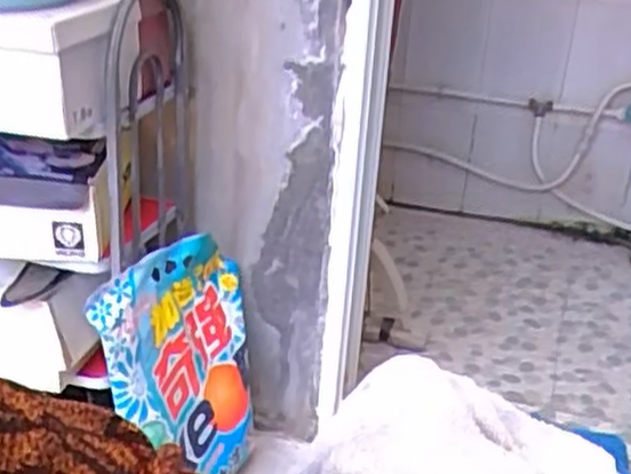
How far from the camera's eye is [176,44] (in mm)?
1273

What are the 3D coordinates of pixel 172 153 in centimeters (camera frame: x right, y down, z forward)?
(-22.7, -13.1, 136.7)

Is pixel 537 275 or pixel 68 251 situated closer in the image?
pixel 68 251

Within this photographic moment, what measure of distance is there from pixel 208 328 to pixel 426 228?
132.5 cm

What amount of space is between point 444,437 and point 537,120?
2272mm

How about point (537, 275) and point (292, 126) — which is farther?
point (537, 275)

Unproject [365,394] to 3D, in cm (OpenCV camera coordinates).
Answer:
(2.5, 7.8, 42.8)

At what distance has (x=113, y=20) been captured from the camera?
1097 mm

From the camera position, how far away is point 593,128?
90.34 inches

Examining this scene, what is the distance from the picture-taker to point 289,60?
1.426 meters

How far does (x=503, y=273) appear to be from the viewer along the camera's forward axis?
7.135 feet

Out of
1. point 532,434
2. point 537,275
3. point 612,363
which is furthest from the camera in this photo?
point 537,275

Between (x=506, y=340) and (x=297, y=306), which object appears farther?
(x=506, y=340)

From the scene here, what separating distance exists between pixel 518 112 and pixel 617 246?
0.605 metres

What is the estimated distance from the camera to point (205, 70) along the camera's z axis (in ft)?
4.358

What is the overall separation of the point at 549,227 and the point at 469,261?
407mm

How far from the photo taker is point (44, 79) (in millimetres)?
1007

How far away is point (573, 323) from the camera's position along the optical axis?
6.190ft

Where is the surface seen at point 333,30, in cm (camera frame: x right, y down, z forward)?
(2.8, -33.6, 143.1)

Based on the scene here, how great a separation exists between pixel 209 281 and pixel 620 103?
1.303m

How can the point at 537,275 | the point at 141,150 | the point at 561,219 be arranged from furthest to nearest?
the point at 561,219, the point at 537,275, the point at 141,150

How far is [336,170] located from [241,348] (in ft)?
1.070

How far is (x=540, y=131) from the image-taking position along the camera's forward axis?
2554 mm
